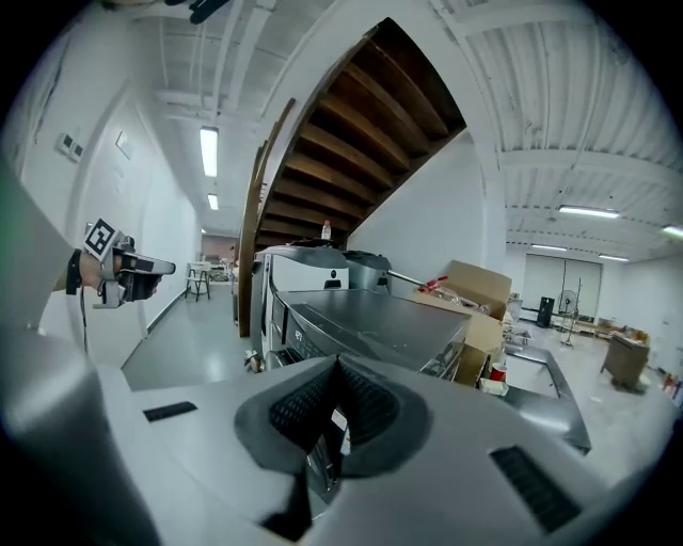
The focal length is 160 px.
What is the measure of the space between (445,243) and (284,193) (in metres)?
1.561

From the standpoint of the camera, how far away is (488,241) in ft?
3.546

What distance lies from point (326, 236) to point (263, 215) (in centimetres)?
81.9

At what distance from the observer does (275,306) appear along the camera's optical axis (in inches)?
22.27

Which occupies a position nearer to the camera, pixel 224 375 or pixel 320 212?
pixel 224 375

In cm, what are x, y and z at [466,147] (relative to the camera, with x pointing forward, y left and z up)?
(106.1, -118.8, 120.1)

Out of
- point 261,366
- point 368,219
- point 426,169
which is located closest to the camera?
point 261,366

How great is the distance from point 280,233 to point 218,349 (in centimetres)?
146.7

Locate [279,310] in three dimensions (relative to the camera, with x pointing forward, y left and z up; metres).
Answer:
(0.520, 0.213, -0.126)

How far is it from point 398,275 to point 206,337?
85.06 inches

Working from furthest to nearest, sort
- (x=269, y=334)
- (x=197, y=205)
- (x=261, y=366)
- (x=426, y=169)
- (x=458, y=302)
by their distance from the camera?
(x=197, y=205), (x=426, y=169), (x=261, y=366), (x=269, y=334), (x=458, y=302)

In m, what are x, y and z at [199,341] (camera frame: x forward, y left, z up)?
(1.371, 1.594, -0.760)

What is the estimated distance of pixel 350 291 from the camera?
817mm

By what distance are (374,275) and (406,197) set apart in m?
0.951

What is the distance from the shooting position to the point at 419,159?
1375 millimetres

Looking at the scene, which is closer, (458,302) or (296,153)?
(458,302)

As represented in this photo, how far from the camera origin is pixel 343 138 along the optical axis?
1.128m

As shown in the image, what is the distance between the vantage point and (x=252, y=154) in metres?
1.776

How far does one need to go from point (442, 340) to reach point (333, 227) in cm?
187.6

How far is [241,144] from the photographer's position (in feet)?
5.116

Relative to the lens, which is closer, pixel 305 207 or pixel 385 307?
pixel 385 307

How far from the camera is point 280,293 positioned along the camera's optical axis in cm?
59.9

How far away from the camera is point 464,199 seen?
3.874 ft
